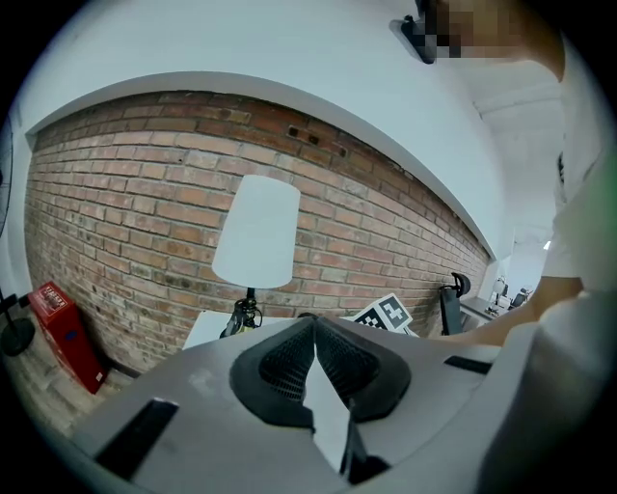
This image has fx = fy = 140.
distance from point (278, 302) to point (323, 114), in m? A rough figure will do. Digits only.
0.65
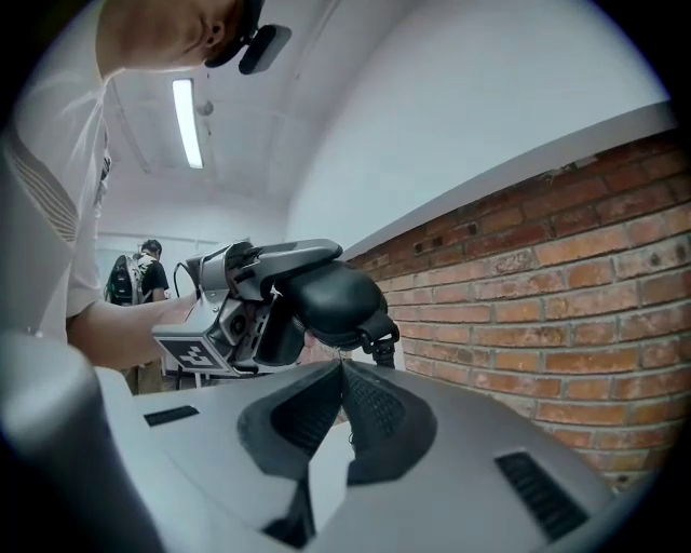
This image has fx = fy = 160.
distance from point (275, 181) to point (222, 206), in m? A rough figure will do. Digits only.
0.97
